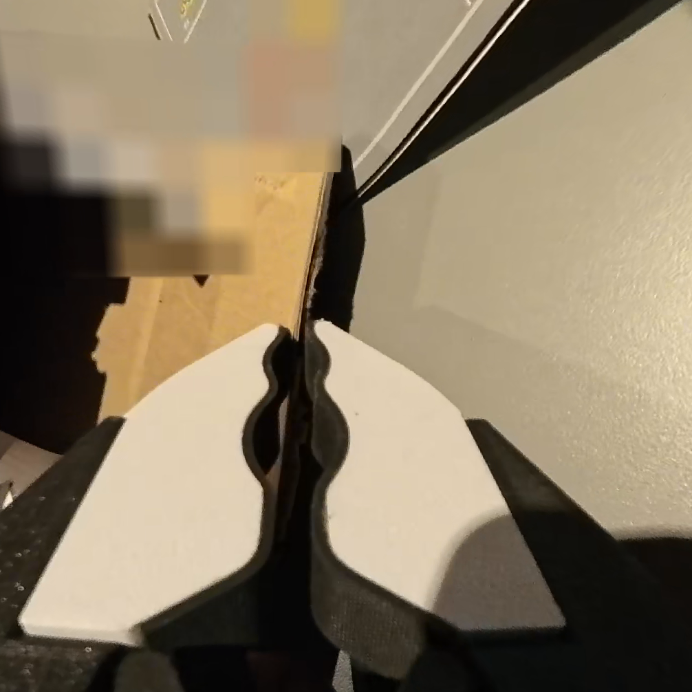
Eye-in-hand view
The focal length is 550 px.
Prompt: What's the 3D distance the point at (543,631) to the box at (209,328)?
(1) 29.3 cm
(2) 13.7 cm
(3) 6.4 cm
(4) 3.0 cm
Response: (2) 13.7 cm

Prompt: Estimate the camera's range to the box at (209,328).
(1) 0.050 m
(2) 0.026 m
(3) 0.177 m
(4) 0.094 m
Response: (3) 0.177 m

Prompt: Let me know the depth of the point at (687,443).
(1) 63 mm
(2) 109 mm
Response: (2) 109 mm

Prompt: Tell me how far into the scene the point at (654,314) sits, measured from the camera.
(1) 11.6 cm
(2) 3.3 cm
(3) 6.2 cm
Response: (1) 11.6 cm

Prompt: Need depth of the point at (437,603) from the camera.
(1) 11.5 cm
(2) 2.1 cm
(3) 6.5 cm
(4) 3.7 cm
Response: (3) 6.5 cm

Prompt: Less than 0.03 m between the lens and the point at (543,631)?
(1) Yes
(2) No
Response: (2) No

